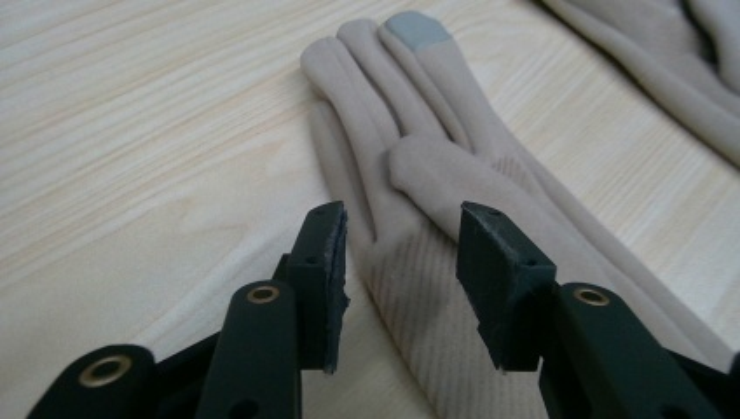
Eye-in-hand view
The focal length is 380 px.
Q: does the camera sit more than 8 cm from the spot at <711, 358>
A: Yes.
Q: Check whether the spot at <292, 353> lies at a greater depth than the spot at <170, 82>.
A: No.
Q: How far back from the lens is the spot at <372, 194>? No need to be exact.
A: 12 cm.
Q: More than 5.9 cm between the camera and the spot at <51, 264>?
A: Yes.
Q: Guess how far the spot at <634, 168> is from the lens. No need to be exact.
A: 16 cm.
Q: What's the length of the vector from the spot at <711, 358> to the spot at <372, 194>? No need to be exact.
A: 11 cm.
Q: how far away is the spot at <20, 243> from the camera in this shot
No need to be exact.
A: 12 cm.
